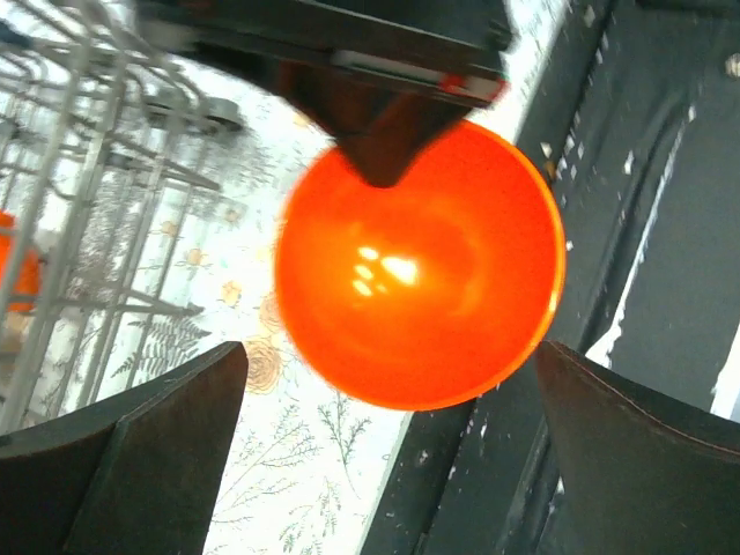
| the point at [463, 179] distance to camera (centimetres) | 20.5 |
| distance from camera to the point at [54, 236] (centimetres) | 43.9 |
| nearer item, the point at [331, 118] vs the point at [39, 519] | point at [39, 519] |
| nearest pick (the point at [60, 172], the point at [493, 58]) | point at [493, 58] |
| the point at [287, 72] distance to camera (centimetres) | 14.9 |
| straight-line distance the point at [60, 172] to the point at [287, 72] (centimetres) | 38.3 |
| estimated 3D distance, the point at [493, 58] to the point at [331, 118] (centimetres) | 6.6 |
